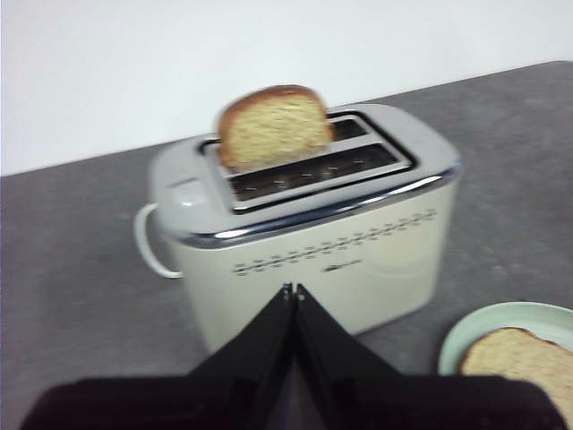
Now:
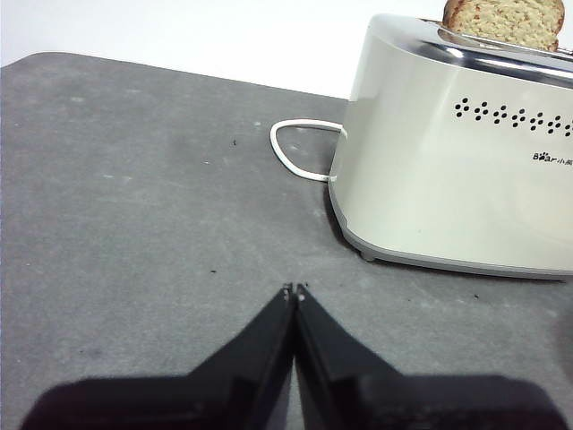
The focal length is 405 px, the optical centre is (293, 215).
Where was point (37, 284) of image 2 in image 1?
out of view
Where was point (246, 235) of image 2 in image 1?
hidden
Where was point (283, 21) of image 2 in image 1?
[115, 87]
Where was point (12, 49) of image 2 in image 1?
out of view
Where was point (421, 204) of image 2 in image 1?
hidden
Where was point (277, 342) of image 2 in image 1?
on the gripper
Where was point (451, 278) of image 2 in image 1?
hidden
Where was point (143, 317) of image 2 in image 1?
out of view
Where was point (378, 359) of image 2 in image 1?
on the gripper
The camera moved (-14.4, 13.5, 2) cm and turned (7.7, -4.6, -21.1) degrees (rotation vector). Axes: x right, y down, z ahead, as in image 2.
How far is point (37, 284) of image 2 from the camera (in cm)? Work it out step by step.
In image 1: out of view, so can't triangulate
Depth ≈ 26.8 cm
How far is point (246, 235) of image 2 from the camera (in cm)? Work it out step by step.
In image 1: hidden, so can't triangulate
Depth ≈ 35.8 cm
